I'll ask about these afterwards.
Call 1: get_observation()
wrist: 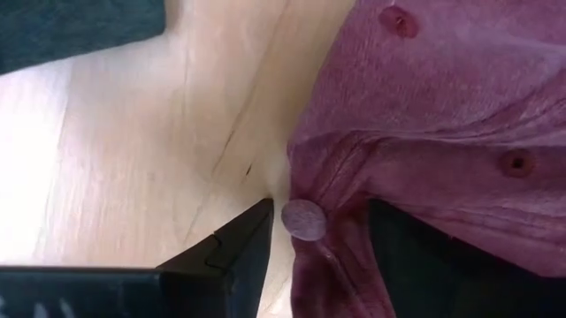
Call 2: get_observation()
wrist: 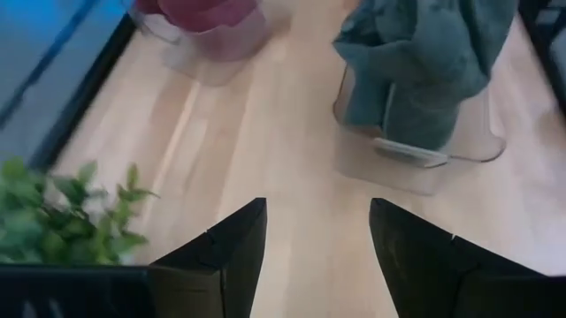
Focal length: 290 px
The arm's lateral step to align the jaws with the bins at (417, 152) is 0.155 meters right.
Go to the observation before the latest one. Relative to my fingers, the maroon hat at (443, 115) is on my right.
